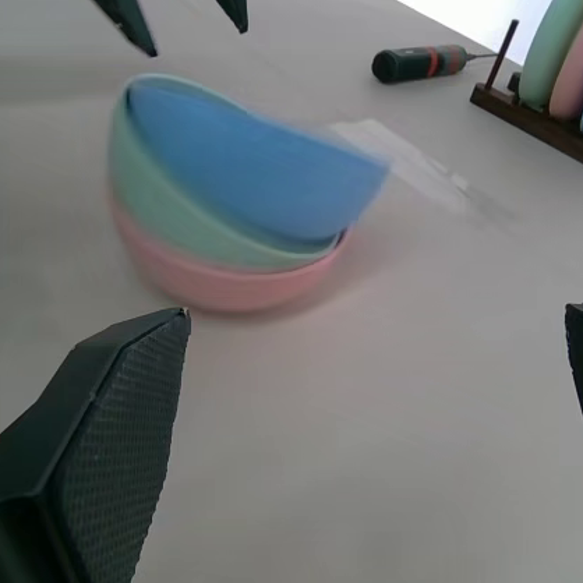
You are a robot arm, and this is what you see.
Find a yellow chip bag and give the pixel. No yellow chip bag in this image.
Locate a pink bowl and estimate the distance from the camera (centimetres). (226,286), 27.9 cm
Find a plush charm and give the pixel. Plush charm not found.
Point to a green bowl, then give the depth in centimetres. (168,202), 25.3 cm
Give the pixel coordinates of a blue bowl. (251,168)
